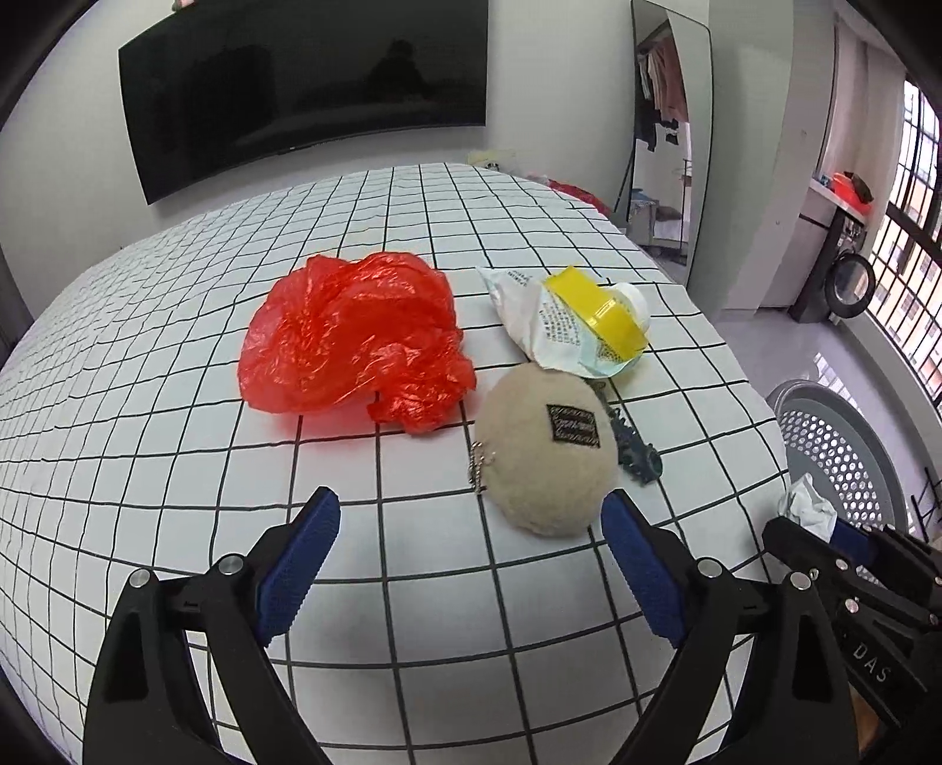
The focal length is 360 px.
Comparing how far the beige round pouch and the red plastic bag at (x=335, y=330) are from the camera, the nearer is the beige round pouch.
For the beige round pouch, the width is 0.061 meters.
The distance from the beige round pouch at (x=544, y=458) to the red plastic bag at (x=335, y=330) is 0.101 meters.
